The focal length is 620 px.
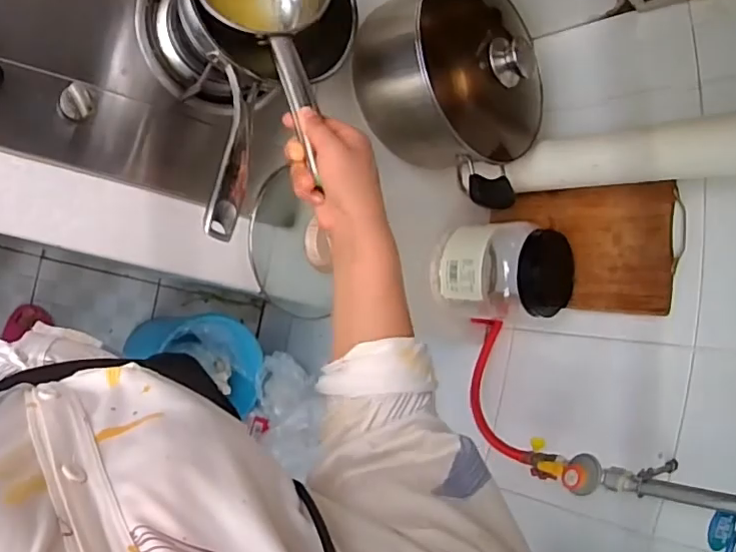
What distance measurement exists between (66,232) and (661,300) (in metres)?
0.776

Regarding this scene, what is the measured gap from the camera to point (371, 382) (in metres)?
0.460

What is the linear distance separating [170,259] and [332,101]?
342 millimetres

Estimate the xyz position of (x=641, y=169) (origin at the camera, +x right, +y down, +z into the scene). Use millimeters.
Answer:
(399, -138, 804)

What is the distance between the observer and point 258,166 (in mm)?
733

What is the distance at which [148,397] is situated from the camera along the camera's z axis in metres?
0.388

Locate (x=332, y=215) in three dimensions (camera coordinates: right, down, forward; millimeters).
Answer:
(-29, -49, 502)

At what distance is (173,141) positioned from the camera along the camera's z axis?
2.516 feet

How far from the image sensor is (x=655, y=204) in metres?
0.819

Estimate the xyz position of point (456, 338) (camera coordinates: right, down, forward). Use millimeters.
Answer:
(150, 101, 1012)

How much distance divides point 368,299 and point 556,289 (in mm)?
459

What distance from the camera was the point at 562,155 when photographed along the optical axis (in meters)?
0.847

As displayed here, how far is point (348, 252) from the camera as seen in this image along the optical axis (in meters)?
0.491

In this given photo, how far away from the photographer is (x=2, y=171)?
543 mm

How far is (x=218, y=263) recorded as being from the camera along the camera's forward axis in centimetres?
71.2

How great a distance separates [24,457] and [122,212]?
39.1cm

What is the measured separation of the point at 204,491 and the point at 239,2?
20.60 inches
